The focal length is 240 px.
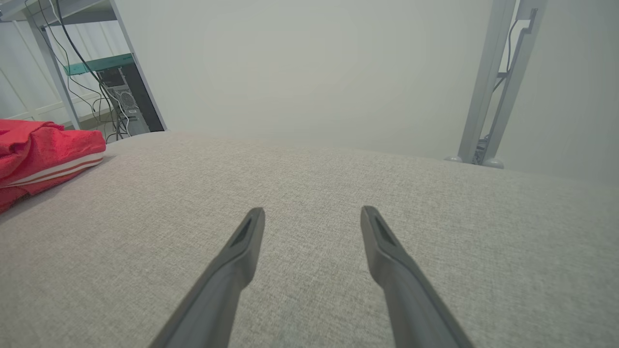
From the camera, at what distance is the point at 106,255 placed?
16.7cm

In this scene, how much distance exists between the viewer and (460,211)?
169mm

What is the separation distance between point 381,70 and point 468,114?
186mm

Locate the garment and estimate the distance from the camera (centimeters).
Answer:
[43,149], 26.7 centimeters

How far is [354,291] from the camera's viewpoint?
123mm

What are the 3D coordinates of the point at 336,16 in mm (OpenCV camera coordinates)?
(54, -342, 457)

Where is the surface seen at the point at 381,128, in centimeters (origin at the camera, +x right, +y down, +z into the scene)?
(16.3, -14.4, 53.7)

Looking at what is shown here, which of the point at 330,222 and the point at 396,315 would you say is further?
the point at 330,222

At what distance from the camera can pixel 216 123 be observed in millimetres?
762

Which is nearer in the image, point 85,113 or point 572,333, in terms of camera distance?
point 572,333

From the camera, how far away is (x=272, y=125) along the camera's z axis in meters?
0.67

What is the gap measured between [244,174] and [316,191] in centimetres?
8.6

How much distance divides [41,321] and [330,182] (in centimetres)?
21.4

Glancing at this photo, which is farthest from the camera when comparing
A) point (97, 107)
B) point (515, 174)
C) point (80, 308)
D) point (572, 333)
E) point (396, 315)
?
point (97, 107)

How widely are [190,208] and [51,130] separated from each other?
243 mm

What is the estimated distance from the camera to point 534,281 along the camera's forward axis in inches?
4.62

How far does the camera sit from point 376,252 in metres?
0.08

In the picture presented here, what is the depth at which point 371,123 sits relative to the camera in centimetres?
54.2
